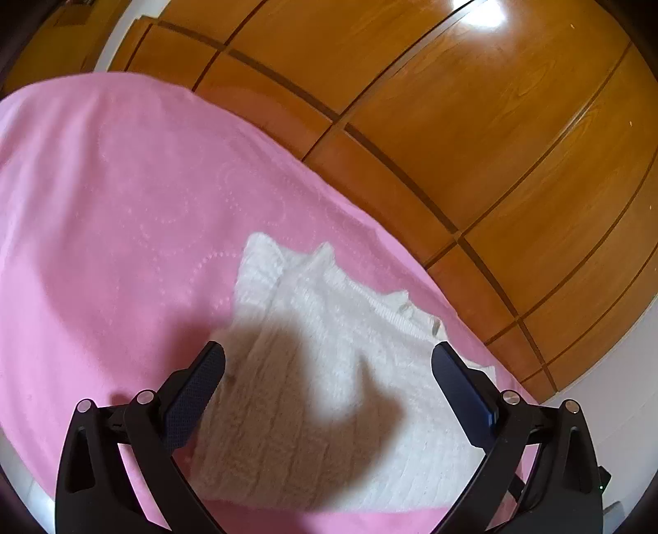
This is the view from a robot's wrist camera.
nearer the camera? point [433, 274] or point [419, 188] point [419, 188]
How far does point [128, 371] lie from the point of view of this shot in inches? Number only. 3.8
Please tell me whether point [304, 241] or point [336, 170] is farther from the camera. point [336, 170]
